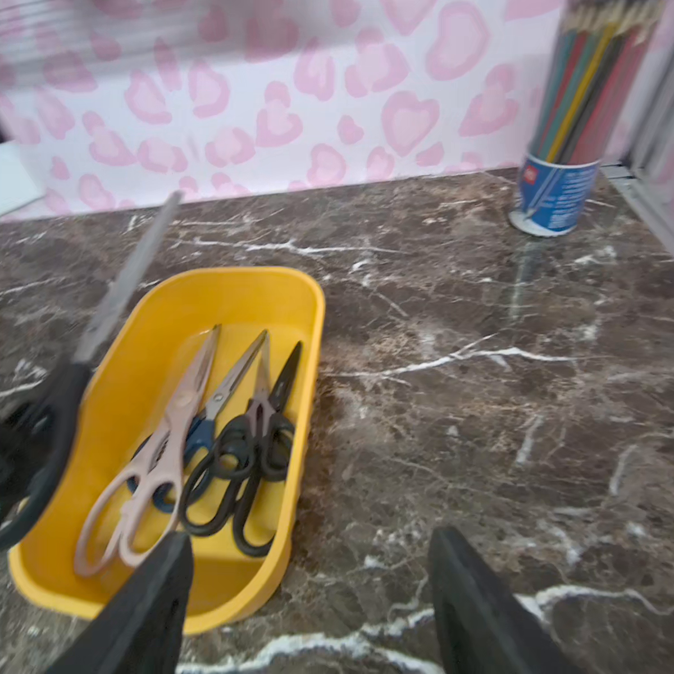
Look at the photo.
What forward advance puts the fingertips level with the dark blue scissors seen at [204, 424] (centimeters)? 18.0 cm
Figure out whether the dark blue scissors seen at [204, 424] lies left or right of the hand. Left
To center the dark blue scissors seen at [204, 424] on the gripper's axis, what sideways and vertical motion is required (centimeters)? Left: 8.2 cm, down: 10.7 cm
